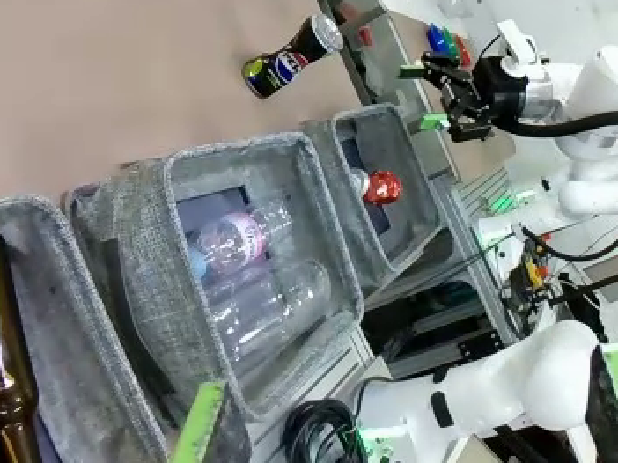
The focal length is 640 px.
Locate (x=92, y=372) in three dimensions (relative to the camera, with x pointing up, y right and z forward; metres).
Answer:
(-0.099, -0.155, 0.431)

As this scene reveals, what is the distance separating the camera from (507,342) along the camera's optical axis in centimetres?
202.3

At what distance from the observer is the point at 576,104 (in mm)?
843

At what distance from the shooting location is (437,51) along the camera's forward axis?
7.281 ft

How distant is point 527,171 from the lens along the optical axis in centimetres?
333.8

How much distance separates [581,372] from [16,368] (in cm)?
70.9

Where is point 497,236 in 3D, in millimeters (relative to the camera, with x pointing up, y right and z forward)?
(-19, 620, 2050)

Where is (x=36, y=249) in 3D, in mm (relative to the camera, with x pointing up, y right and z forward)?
(-13, -193, 424)

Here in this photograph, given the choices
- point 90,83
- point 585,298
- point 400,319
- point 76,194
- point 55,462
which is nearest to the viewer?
point 55,462

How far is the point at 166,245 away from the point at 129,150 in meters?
0.18

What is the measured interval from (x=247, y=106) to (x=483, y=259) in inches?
55.10

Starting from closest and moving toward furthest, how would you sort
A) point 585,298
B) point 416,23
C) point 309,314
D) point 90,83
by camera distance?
point 90,83, point 309,314, point 416,23, point 585,298

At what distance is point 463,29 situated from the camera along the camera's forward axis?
2845 millimetres

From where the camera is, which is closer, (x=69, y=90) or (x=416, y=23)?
(x=69, y=90)

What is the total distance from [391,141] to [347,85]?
152mm

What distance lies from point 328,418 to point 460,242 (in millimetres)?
1236

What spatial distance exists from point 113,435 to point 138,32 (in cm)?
43.1

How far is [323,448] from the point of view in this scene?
901 mm

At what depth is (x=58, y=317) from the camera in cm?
43.1

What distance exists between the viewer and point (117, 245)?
1.540ft

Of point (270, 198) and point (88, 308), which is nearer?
point (88, 308)

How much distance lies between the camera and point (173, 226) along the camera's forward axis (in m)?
0.45

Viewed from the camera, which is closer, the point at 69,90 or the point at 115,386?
the point at 115,386
